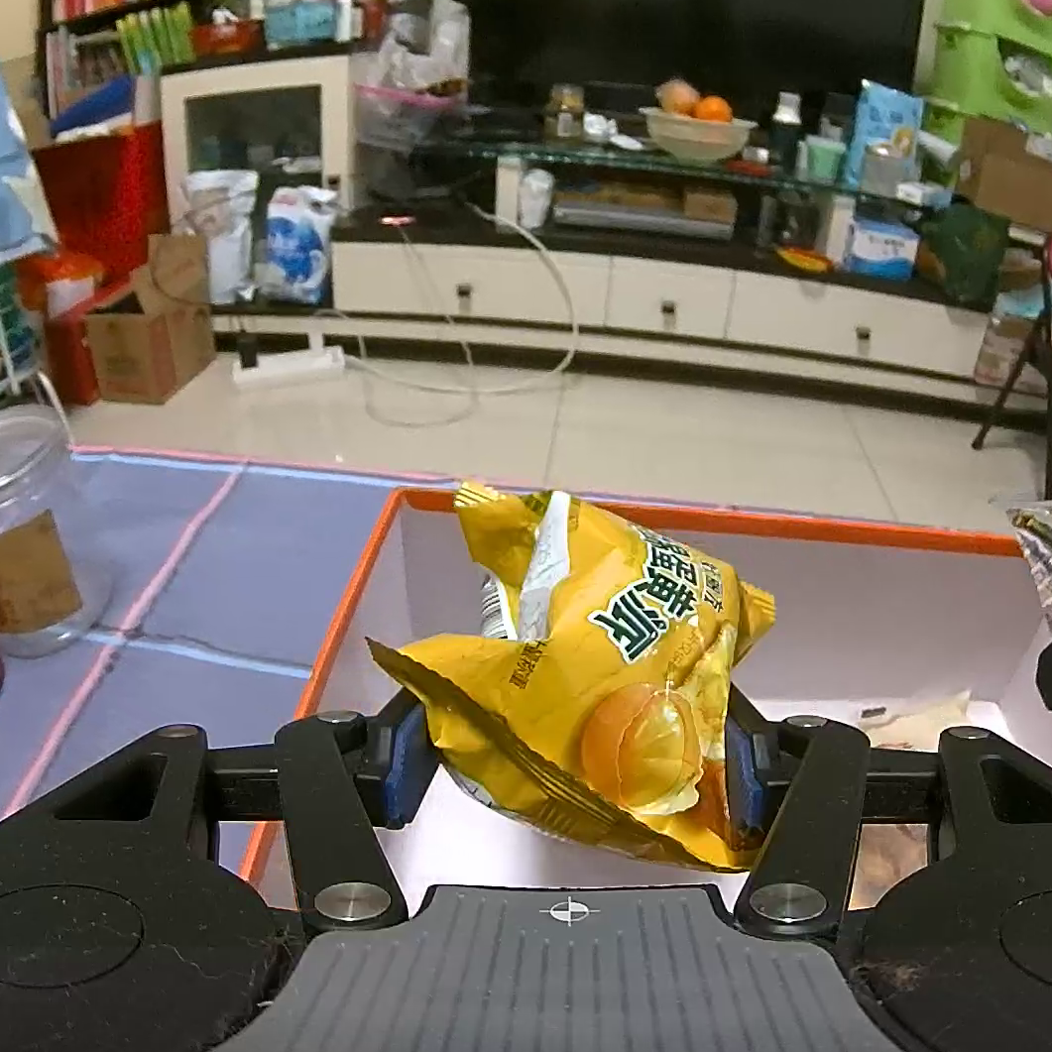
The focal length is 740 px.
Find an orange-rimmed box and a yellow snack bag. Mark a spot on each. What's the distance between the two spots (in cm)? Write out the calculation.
Orange-rimmed box: pixel (762, 532), depth ≈ 27.2 cm
Yellow snack bag: pixel (594, 676), depth ≈ 12.0 cm
Difference across the image ≈ 6.9 cm
Depth difference = 27.2 - 12.0 = 15.2 cm
Distance = sqrt(difference across the image^2 + depth difference^2) = sqrt(6.9^2 + 15.2^2) = 16.7 cm
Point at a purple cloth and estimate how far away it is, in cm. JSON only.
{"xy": [217, 567], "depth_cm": 37.9}
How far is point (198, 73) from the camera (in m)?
1.287
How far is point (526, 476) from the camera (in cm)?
123.8
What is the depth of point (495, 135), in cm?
142.5
